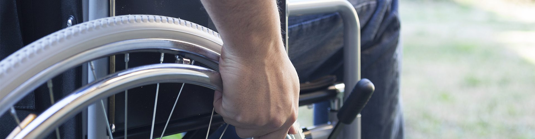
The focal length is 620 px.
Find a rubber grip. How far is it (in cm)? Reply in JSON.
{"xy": [355, 101], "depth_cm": 105.4}
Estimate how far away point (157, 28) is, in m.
0.76
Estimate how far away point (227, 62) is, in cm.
79.9
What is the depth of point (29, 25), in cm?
89.5
